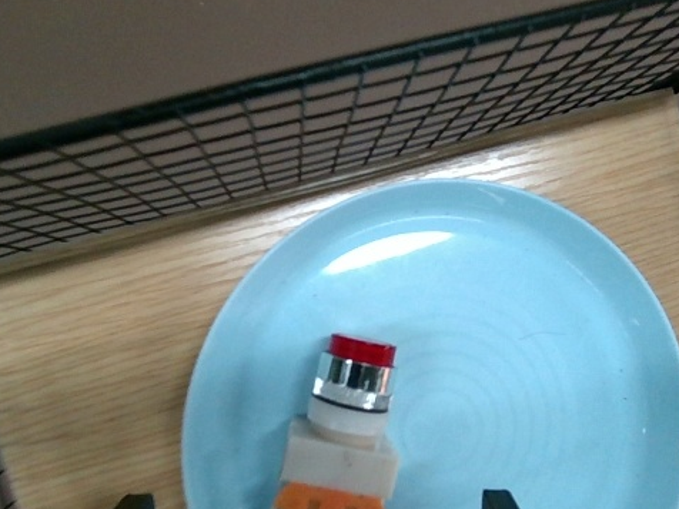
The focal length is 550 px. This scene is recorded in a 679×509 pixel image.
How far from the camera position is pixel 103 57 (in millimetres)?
367

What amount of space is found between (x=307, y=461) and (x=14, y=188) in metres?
0.12

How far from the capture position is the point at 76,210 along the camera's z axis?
0.18 m

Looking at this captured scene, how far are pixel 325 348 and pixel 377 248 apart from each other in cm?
4.3

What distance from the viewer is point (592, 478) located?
217 mm

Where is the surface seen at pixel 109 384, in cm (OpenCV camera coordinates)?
(-8.5, 4.8, 20.3)

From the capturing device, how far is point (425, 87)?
0.16 m

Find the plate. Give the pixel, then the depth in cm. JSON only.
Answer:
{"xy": [539, 375], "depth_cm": 21.8}

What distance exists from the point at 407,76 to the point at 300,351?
0.369 feet

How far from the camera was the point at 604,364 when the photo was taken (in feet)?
0.72

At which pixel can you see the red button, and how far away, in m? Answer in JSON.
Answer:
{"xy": [338, 459], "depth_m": 0.183}

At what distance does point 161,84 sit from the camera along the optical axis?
1.216 feet

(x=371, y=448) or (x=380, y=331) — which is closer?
(x=371, y=448)

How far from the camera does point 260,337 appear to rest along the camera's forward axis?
202mm

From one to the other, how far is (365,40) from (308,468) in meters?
0.29

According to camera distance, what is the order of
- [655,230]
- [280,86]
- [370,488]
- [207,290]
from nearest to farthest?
[280,86] < [370,488] < [207,290] < [655,230]

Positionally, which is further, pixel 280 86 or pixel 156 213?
pixel 156 213

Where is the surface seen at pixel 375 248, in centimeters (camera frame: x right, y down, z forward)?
(1.4, -0.2, 21.1)

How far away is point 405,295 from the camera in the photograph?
213mm
